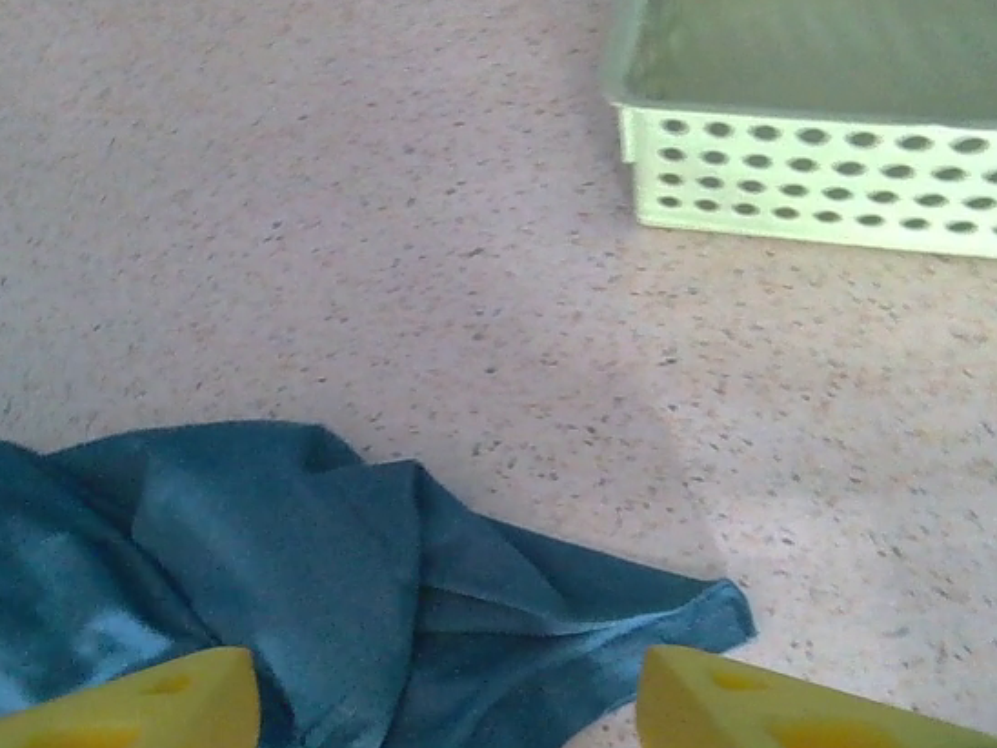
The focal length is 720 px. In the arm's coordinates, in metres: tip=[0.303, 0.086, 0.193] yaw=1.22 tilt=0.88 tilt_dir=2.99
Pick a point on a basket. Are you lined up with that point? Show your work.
Basket: pixel (734, 88)
Going straight down, the gripper lands at: (561, 703)
Offset right in the image ≈ 0.098 m
Offset up in the image ≈ 0.262 m
Image right, in the arm's axes = (cos(yaw), sin(yaw)) = (cos(1.22), sin(1.22)) = (0.344, 0.939)
Image up, in the arm's axes = (-sin(yaw), cos(yaw)) = (-0.939, 0.344)
Move = offset right × image right + offset up × image up = 0.098 × (0.344, 0.939) + 0.262 × (-0.939, 0.344) = (-0.212, 0.182) m
Target = tip + move = (0.303, 0.086) + (-0.212, 0.182) = (0.091, 0.268) m
Length of the move = √((-0.212)² + 0.182²) = 0.279 m
Lined up (within 0.02 m)? 0.279 ≥ 0.02, so no
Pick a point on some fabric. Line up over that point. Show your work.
Fabric: pixel (439, 643)
Going straight down, the gripper lands at: (561, 703)
Offset right in the image ≈ -0.042 m
Offset up in the image ≈ 0.021 m
Image right, in the arm's axes = (cos(yaw), sin(yaw)) = (cos(1.22), sin(1.22)) = (0.344, 0.939)
Image up, in the arm's axes = (-sin(yaw), cos(yaw)) = (-0.939, 0.344)
Move = offset right × image right + offset up × image up = -0.042 × (0.344, 0.939) + 0.021 × (-0.939, 0.344) = (-0.034, -0.032) m
Target = tip + move = (0.303, 0.086) + (-0.034, -0.032) = (0.269, 0.054) m
Length of the move = √((-0.034)² + (-0.032)²) = 0.047 m
Lined up to begin with (within 0.02 m)? 0.047 ≥ 0.02, so no
